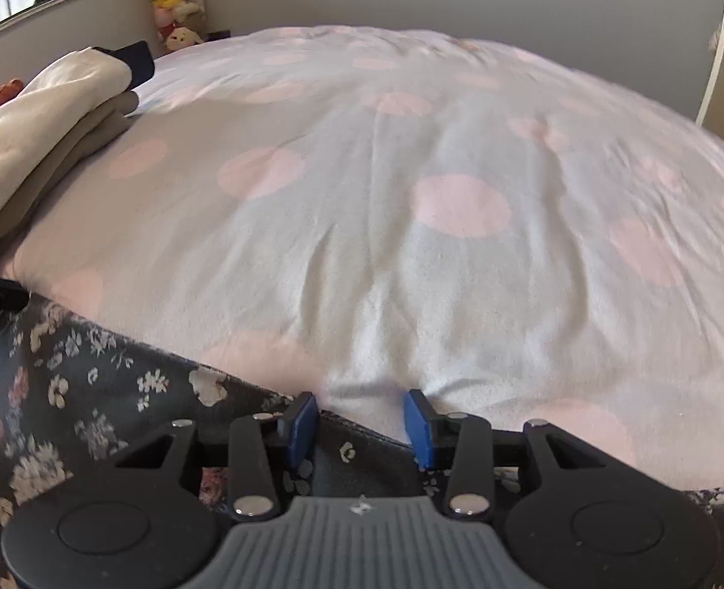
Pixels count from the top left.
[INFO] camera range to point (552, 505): 51mm.
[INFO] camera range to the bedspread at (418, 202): 234mm.
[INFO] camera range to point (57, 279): 194mm.
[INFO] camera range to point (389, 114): 324mm.
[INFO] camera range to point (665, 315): 177mm.
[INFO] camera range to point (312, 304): 179mm.
